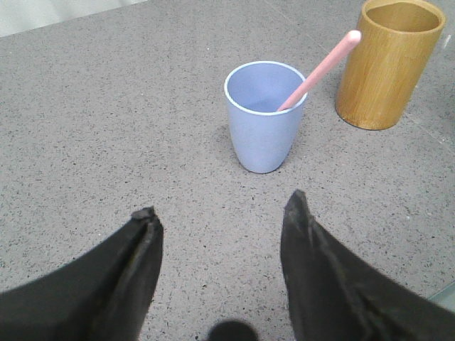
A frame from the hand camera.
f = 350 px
A list of the two items meant to run from left to right was accidentally written right to left. Which item heads that mistaken list, the blue cup or the bamboo cylinder located at (384, 70)?
the bamboo cylinder

In the camera's view, should the gripper head right or left to get from the bamboo cylinder located at (384, 70) to the blue cup?
left

